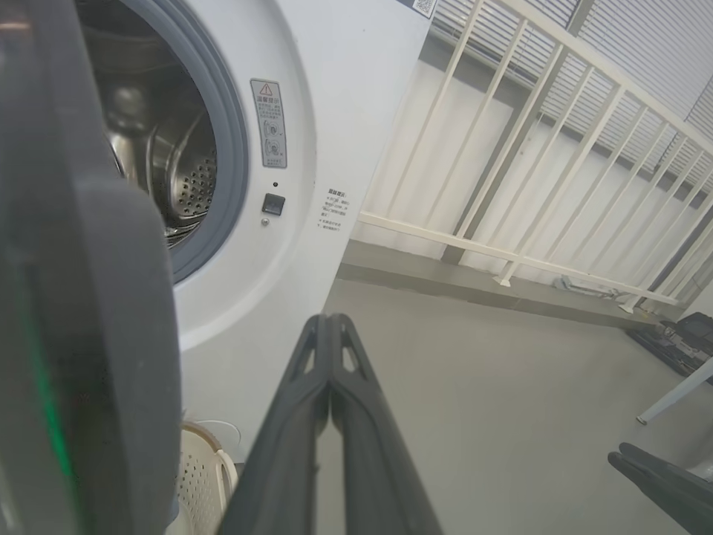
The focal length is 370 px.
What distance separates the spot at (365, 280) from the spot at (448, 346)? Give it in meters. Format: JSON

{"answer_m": 0.39}

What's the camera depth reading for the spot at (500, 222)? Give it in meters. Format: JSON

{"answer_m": 1.52}

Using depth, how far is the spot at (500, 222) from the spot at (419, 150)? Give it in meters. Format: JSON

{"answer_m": 0.46}

